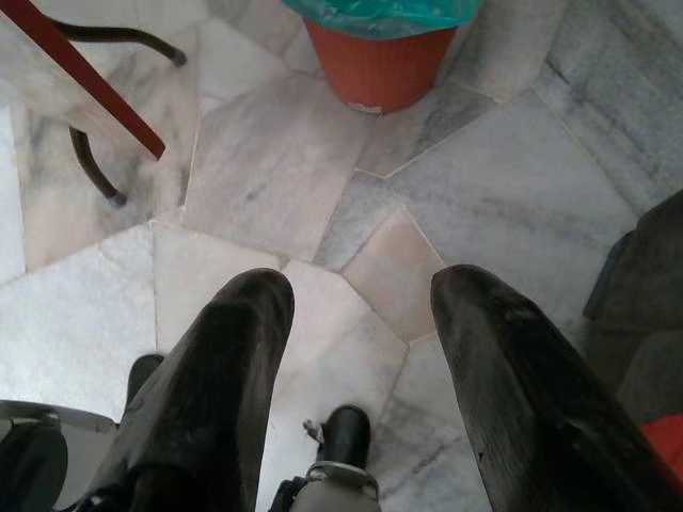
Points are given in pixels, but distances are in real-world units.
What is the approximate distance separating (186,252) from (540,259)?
552mm

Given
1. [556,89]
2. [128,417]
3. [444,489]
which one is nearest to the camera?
[128,417]

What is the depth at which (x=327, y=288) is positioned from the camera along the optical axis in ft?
2.180

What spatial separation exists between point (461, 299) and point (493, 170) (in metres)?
0.639

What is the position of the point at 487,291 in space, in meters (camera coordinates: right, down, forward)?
(0.027, 0.008, 0.082)

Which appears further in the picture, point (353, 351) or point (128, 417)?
point (353, 351)

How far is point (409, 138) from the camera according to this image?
691 millimetres

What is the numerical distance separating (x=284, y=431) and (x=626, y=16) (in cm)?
85.4

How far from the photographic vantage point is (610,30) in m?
0.695

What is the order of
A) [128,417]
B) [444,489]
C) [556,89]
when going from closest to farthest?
[128,417], [444,489], [556,89]

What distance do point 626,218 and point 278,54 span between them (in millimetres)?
617

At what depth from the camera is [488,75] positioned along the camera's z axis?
0.697 metres

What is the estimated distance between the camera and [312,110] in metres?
0.709

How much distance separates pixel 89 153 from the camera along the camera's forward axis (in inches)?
23.81

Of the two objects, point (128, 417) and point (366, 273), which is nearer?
point (128, 417)

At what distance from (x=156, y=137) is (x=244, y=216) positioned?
0.883 ft

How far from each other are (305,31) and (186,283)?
46.6 cm

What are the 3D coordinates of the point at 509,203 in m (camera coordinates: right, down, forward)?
(0.257, -0.075, 0.664)

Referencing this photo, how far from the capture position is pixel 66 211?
71.5cm

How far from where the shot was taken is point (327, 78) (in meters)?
0.690

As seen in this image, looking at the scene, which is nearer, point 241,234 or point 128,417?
point 128,417

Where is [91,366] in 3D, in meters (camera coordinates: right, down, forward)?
(-0.398, 0.180, 0.670)

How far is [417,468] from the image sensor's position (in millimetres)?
616
